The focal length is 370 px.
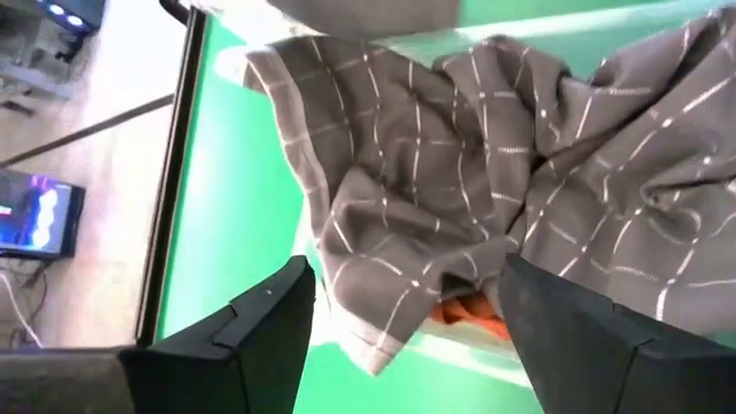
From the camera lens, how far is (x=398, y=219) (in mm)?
216

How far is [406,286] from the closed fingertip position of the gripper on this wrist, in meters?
0.08

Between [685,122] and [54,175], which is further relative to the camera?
[54,175]

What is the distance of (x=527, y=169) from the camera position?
214 mm

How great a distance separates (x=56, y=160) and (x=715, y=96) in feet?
10.52

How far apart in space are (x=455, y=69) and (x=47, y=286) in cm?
273.6

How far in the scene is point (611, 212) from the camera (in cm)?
21.1

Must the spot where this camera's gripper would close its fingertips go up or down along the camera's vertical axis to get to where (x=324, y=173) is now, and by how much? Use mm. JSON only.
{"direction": "up", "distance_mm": 42}

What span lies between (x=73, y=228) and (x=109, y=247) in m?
0.42

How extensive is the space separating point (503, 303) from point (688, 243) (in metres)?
0.15

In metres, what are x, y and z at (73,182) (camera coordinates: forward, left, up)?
(2.273, 1.844, 0.179)

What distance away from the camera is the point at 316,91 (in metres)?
0.24

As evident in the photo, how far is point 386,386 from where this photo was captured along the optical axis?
0.34 meters

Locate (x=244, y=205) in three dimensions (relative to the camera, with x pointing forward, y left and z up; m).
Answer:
(0.472, 0.161, 0.007)

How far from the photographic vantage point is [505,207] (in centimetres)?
21.7

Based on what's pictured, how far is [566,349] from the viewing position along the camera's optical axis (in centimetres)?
7.4

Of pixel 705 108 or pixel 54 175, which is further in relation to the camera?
pixel 54 175

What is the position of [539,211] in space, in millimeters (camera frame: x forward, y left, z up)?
(212, -96, 0)

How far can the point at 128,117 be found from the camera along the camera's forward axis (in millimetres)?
2160

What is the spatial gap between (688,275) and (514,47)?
141 millimetres

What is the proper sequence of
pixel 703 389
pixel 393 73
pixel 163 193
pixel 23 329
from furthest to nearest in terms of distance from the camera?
pixel 23 329 > pixel 163 193 > pixel 393 73 > pixel 703 389

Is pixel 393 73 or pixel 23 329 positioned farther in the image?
pixel 23 329

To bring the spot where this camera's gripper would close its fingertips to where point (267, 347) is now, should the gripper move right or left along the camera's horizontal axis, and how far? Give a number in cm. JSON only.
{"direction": "left", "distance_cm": 2.9}

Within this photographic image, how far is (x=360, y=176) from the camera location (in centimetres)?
22.8

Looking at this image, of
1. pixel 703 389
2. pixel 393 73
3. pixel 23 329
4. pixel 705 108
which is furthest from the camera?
pixel 23 329

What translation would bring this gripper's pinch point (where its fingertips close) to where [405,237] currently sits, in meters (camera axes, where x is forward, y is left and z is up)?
(0.100, -0.009, 0.004)

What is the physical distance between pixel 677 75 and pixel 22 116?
3987 mm
